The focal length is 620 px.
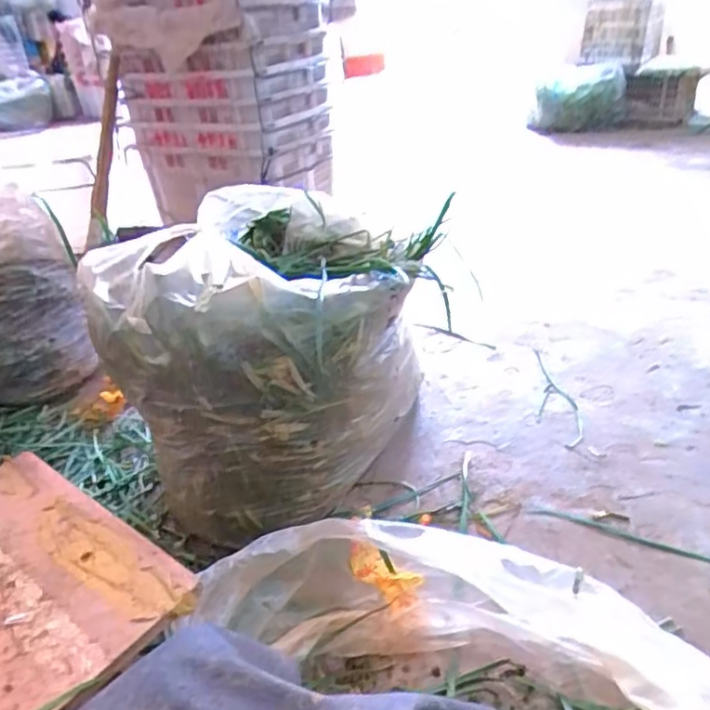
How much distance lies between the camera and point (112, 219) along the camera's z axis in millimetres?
2369

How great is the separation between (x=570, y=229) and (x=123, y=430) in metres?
1.25

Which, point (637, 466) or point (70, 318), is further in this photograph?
point (70, 318)

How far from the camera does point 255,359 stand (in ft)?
2.64

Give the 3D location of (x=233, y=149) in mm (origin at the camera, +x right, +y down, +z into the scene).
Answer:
(-355, -602, 1807)

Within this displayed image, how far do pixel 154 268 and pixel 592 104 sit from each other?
90.86 inches

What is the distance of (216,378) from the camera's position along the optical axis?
0.82 metres

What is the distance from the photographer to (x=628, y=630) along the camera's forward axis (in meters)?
0.65

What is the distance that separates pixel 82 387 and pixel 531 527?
978mm

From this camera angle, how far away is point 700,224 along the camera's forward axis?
172.8 cm

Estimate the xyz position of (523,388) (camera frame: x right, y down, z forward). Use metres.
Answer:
(0.328, 0.066, 1.204)

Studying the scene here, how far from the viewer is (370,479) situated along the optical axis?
1.05m

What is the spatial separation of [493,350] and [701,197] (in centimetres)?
107.1

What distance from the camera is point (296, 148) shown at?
177.9cm

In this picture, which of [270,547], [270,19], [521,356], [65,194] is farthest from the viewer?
[65,194]

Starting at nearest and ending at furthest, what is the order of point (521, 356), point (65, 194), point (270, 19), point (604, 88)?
point (521, 356)
point (270, 19)
point (65, 194)
point (604, 88)

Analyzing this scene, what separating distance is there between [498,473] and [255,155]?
1.15 meters

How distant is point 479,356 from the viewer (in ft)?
4.33

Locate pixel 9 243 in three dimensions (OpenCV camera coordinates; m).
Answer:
(-0.663, -0.215, 1.186)

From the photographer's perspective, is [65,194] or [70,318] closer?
[70,318]

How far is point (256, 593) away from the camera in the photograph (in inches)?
28.50

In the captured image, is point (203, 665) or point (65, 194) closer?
point (203, 665)

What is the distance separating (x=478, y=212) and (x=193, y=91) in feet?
2.80
